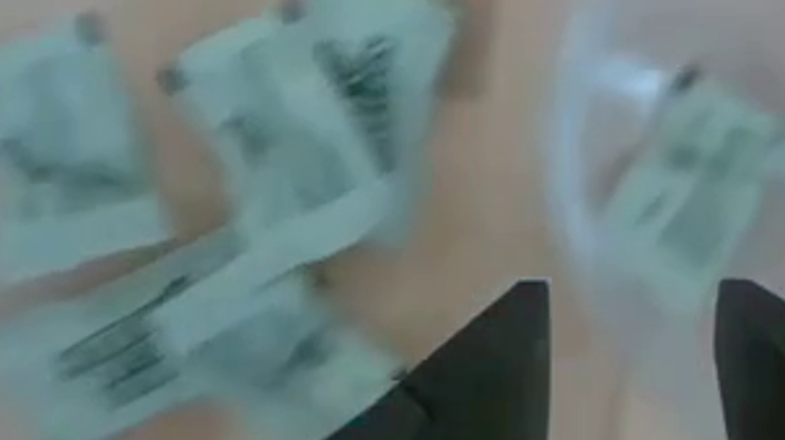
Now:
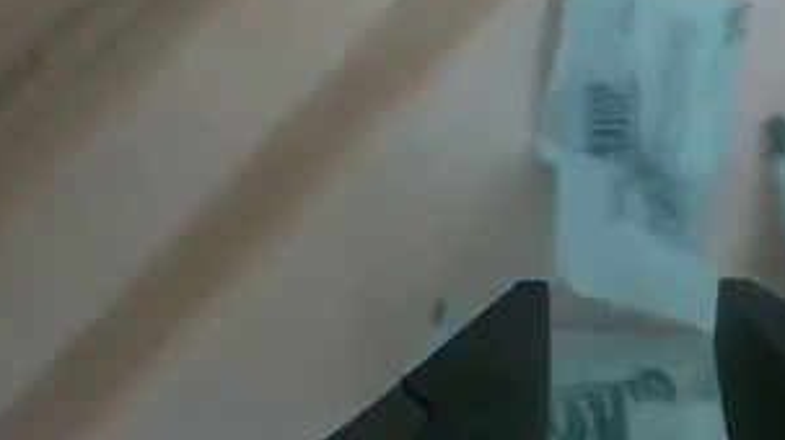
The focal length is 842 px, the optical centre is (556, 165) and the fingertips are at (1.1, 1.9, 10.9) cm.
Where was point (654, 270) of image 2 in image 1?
[102, 227]
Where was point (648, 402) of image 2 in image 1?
[168, 303]
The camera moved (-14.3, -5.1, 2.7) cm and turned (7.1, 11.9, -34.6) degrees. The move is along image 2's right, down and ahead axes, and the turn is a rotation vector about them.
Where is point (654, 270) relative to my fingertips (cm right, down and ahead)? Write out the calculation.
In image 1: (102, 227)
Lens distortion: small
Without the rotation = (102, 227) rotated by (-7.1, -11.9, 34.6) degrees = (-121, -23)
Shift in x = -121 - 654 = -775 px
Pixels from centre = -121 - 556 = -677 px
Depth = (focal length · move right - pixels from centre · move ahead) / shift = (842 · (-14.3) - (-677) · 2.7) / (-775) = (-12040.6 - (-1827.9)) / (-775) = -10212.7 / (-775) = 13.2 cm
Right of the camera = (x - centre x) · depth / focal length = (654 - 556) · 13.2 / 842 = 1.5 cm
Down from the camera = (y - centre y) · depth / focal length = (270 - 165) · 13.2 / 842 = 1.6 cm
From the fingertips = (right, down, depth) - fingertips = (1.5, 1.6, 13.2) - (1.1, 1.9, 10.9) = (0.4, -0.3, 2.3) cm
Between the fingers? no
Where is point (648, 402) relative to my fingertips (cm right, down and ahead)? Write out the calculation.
In image 1: (168, 303)
Lens distortion: small
Without the rotation = (168, 303) rotated by (-7.1, -11.9, 34.6) degrees = (-111, 91)
Shift in x = -111 - 648 = -759 px
Pixels from centre = -111 - 556 = -667 px
Depth = (focal length · move right - pixels from centre · move ahead) / shift = (842 · (-14.3) - (-667) · 2.7) / (-759) = (-12040.6 - (-1800.9)) / (-759) = -10239.7 / (-759) = 13.5 cm
Right of the camera = (x - centre x) · depth / focal length = (648 - 556) · 13.5 / 842 = 1.5 cm
Down from the camera = (y - centre y) · depth / focal length = (402 - 165) · 13.5 / 842 = 3.8 cm
From the fingertips = (right, down, depth) - fingertips = (1.5, 3.8, 13.5) - (1.1, 1.9, 10.9) = (0.4, 1.9, 2.6) cm
Between the fingers? no
